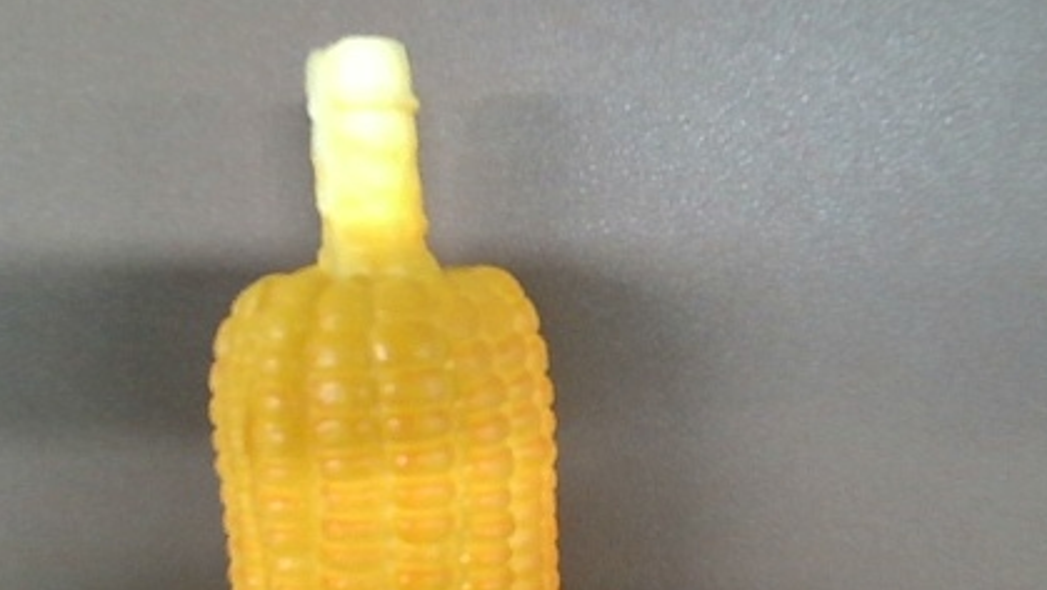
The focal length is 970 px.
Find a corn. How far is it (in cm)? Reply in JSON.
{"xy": [381, 391], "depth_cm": 12.3}
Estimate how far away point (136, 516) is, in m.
0.162
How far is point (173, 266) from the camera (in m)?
0.155
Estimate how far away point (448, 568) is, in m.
0.127
